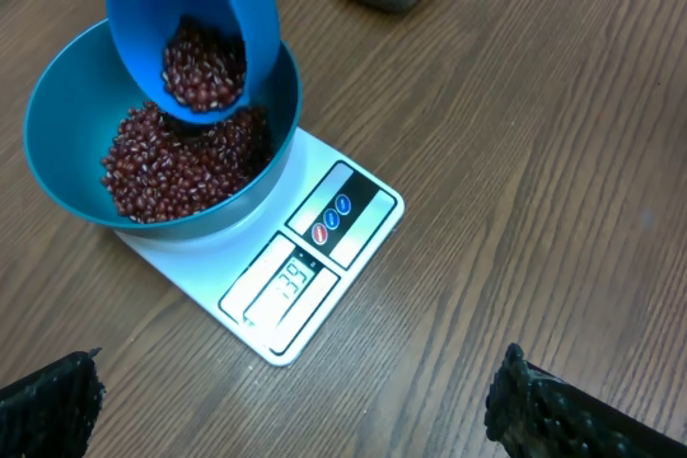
Check whether the bowl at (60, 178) sits less than 47 centimetres away from the jaw tips.
A. No B. Yes
-> B.
Is the scoop inside 39 centimetres of the manipulator's finger tips?
A. Yes B. No
-> A.
How far forward must the end effector still travel before its fingertips draw even with the beans?
A. 29 centimetres B. 20 centimetres
-> B.
Follow the gripper's pointing line: does it get within 4 centimetres of the beans?
A. No B. Yes
-> A.
